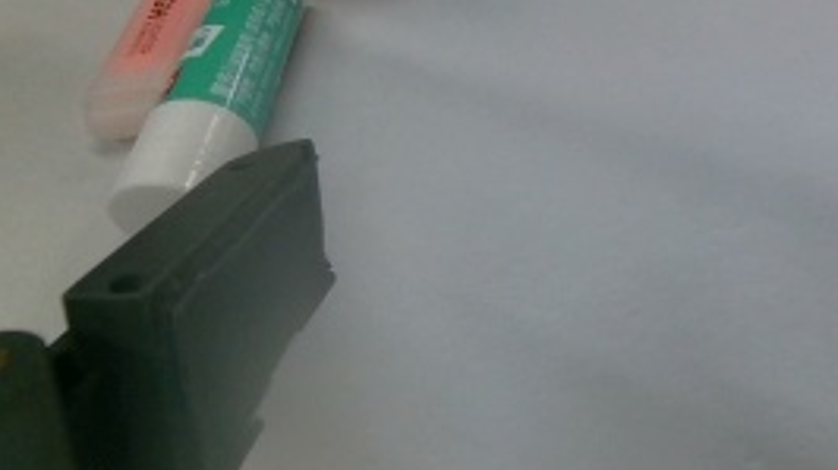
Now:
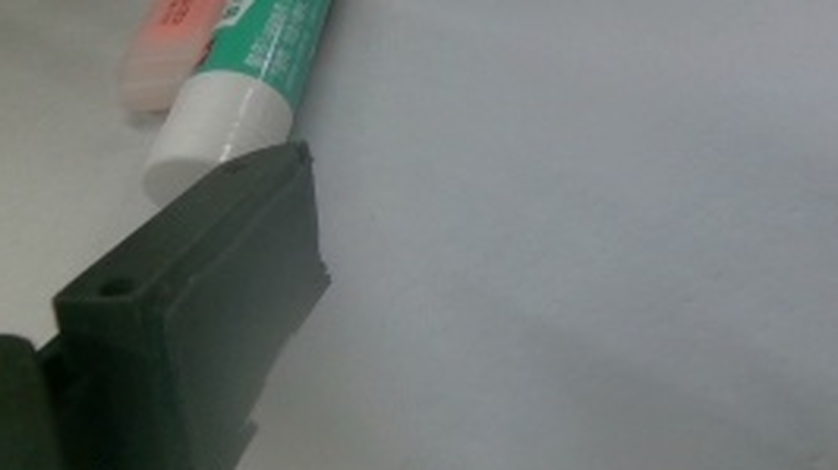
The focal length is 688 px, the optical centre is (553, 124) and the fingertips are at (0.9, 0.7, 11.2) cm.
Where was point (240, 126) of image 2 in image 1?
[205, 154]
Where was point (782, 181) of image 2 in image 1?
[754, 195]
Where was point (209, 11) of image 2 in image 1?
[176, 41]
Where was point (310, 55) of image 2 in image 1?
[275, 83]
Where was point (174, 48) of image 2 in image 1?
[142, 78]
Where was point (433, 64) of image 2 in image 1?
[396, 91]
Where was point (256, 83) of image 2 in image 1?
[222, 111]
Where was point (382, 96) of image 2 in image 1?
[347, 122]
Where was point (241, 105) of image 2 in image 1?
[206, 133]
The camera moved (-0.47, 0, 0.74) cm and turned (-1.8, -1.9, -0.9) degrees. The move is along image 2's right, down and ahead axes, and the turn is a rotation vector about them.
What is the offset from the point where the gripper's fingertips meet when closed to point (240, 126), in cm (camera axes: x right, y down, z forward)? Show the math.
Same point in image 1: (205, 154)
Lens distortion: small
With the camera's turn undone = (205, 154) rotated by (1.8, 1.9, 0.9) degrees = (233, 127)
Shift in x = 233 − 240 = -7 px, too small to triangulate
Depth ≈ 14.9 cm
Right of the camera = (x − centre x) × depth / focal length = (240 − 553) × 14.9 / 688 = -6.8 cm
Down from the camera = (y − centre y) × depth / focal length = (126 − 124) × 14.9 / 688 = 0.0 cm
From the fingertips = (right, down, depth) − fingertips = (-6.8, 0.0, 14.9) − (0.9, 0.7, 11.2) = (-7.7, -0.7, 3.7) cm
Between the fingers? no
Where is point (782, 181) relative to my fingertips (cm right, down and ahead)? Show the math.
Same point in image 1: (754, 195)
Lens distortion: small
With the camera's turn undone = (754, 195) rotated by (1.8, 1.9, 0.9) degrees = (777, 177)
Shift in x = 777 − 782 = -5 px, too small to triangulate
Depth ≈ 15.3 cm
Right of the camera = (x − centre x) × depth / focal length = (782 − 553) × 15.3 / 688 = 5.1 cm
Down from the camera = (y − centre y) × depth / focal length = (181 − 124) × 15.3 / 688 = 1.3 cm
From the fingertips = (right, down, depth) − fingertips = (5.1, 1.3, 15.3) − (0.9, 0.7, 11.2) = (4.2, 0.6, 4.1) cm
Between the fingers? no
